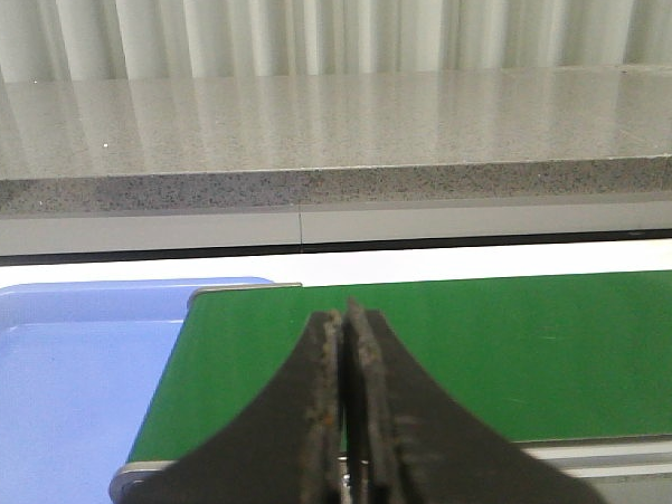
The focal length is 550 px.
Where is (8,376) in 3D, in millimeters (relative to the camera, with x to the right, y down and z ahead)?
(-240, 90, 413)

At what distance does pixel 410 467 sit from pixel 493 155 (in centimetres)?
53.3

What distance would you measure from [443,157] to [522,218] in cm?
10.8

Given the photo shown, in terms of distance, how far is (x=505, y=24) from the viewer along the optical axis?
1.006 meters

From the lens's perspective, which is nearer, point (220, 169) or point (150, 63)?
point (220, 169)

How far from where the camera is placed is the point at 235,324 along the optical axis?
34.8 centimetres

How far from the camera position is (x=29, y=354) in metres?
0.435

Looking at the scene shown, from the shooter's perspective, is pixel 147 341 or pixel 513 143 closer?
pixel 147 341

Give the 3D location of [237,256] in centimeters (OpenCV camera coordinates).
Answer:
(-10.5, 0.5, 58.9)

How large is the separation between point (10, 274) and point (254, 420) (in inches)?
22.69

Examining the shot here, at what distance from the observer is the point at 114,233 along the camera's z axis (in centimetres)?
57.1

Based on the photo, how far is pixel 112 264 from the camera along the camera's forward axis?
573 mm

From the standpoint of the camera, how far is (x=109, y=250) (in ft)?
1.907

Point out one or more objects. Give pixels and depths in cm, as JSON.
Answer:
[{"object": "blue tray", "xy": [74, 369], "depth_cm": 41.8}, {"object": "green conveyor belt", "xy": [520, 348], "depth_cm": 31.6}]

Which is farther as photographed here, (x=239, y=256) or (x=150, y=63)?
(x=150, y=63)

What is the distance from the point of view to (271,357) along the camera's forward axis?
12.55 inches

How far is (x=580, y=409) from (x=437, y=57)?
0.867 m

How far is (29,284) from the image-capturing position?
1.554 ft
